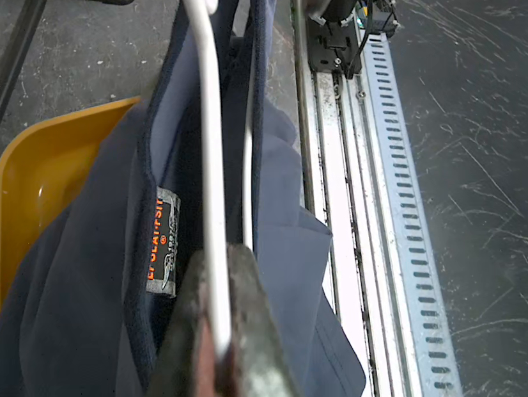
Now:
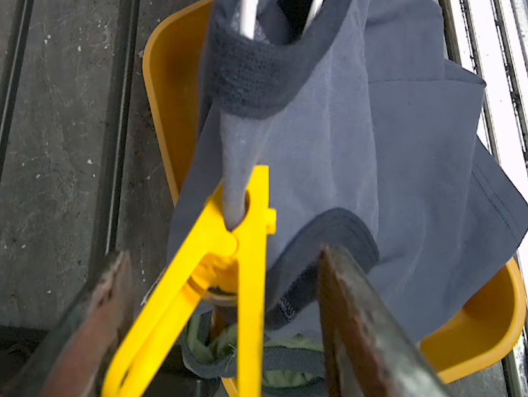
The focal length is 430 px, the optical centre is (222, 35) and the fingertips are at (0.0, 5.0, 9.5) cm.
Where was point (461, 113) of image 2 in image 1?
[310, 264]
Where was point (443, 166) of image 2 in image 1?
[291, 319]
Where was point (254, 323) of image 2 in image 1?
out of view
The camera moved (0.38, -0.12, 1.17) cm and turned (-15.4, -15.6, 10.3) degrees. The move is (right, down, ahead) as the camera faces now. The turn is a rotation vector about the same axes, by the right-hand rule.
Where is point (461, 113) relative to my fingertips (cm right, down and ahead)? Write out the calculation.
Match in image 1: (310, 264)
Lens distortion: small
Corrected for the turn = (310, 264) rotated by (15.4, 15.6, -10.3) degrees = (458, 118)
Parallax in y = 118 − 113 = 5 px, too small to triangulate
Estimated depth ≈ 30.4 cm
Right of the camera ≈ 17.0 cm
Down from the camera ≈ 5.2 cm
Offset = (right, down, depth) − fingertips = (17.0, 5.2, 30.4) − (0.0, 5.0, 9.5) = (17.0, 0.2, 20.9) cm
Would the fingertips close on that exact spot? no
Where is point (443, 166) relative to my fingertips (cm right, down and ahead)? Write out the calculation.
Match in image 1: (291, 319)
Lens distortion: small
Corrected for the turn = (291, 319) rotated by (15.4, 15.6, -10.3) degrees = (442, 167)
Parallax in x = 442 − 443 = -1 px, too small to triangulate
Estimated depth ≈ 30.4 cm
Right of the camera ≈ 15.7 cm
Down from the camera ≈ 8.7 cm
Offset = (right, down, depth) − fingertips = (15.7, 8.7, 30.4) − (0.0, 5.0, 9.5) = (15.7, 3.7, 20.9) cm
Would the fingertips close on that exact spot? no
